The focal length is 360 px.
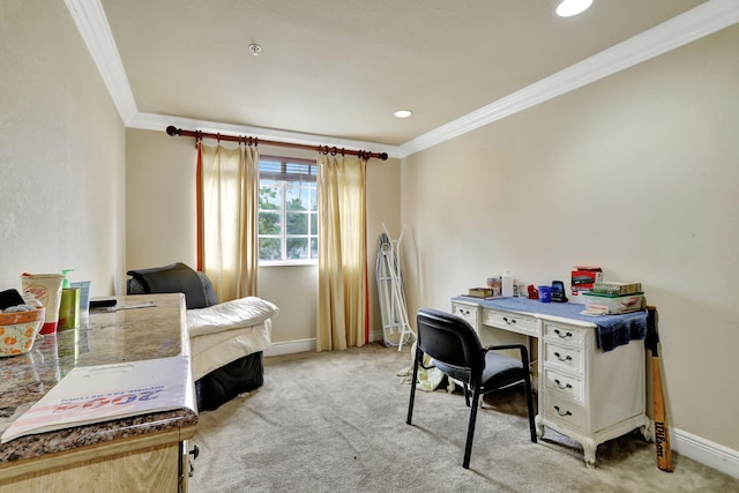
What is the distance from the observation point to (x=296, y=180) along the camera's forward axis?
162 inches

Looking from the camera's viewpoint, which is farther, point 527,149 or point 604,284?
point 527,149

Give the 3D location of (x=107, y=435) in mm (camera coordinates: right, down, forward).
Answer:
(-382, 276, 527)

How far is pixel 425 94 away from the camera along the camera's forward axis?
294 centimetres

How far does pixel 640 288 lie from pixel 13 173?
3.01m

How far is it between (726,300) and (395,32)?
2.29 m

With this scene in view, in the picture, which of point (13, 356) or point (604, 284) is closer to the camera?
point (13, 356)

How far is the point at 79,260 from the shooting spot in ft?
6.10

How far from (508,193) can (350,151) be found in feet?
6.24

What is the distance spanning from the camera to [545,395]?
7.14 ft

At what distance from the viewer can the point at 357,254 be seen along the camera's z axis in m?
4.25

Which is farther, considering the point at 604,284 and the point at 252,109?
the point at 252,109

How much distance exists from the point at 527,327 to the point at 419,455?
1046 mm

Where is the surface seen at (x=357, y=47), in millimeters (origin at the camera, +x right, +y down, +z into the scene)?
(-75, -1231, 2238)

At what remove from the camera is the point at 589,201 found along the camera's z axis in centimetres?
249

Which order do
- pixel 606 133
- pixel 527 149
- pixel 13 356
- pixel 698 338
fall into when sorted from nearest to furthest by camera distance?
pixel 13 356 → pixel 698 338 → pixel 606 133 → pixel 527 149

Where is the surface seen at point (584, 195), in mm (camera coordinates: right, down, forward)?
(1502, -354, 2520)

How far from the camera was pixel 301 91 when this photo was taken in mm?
2869

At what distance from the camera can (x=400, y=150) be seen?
14.9 feet

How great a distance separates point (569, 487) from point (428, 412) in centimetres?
96

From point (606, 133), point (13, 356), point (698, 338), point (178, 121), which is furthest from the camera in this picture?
point (178, 121)

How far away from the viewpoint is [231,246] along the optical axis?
366 cm

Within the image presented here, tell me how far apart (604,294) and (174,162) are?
146 inches
